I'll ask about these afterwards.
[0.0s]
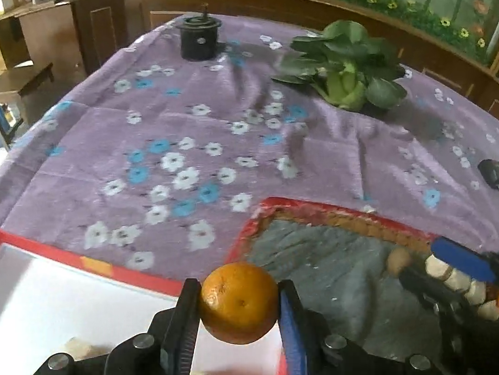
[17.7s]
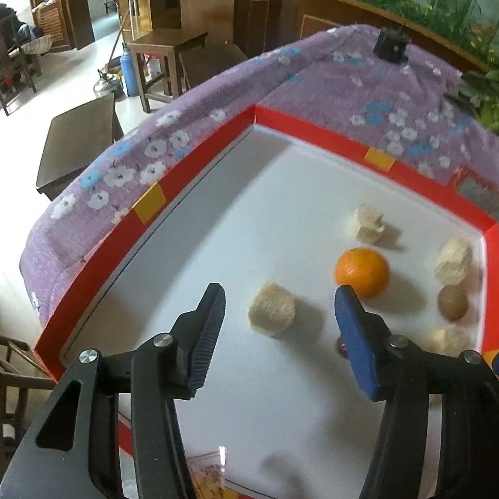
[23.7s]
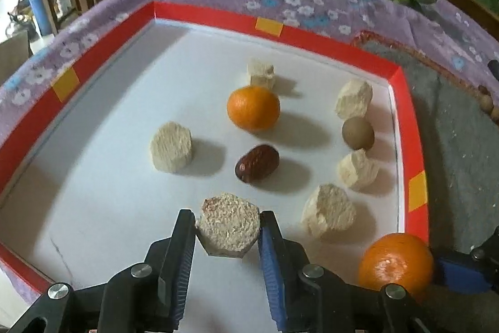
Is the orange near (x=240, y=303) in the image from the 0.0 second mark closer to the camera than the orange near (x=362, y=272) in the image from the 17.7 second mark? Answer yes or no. Yes
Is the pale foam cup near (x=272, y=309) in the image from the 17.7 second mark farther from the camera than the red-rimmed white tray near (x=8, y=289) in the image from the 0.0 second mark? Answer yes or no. No
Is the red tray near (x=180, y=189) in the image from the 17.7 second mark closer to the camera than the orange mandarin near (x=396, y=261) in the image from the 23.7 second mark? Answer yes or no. No
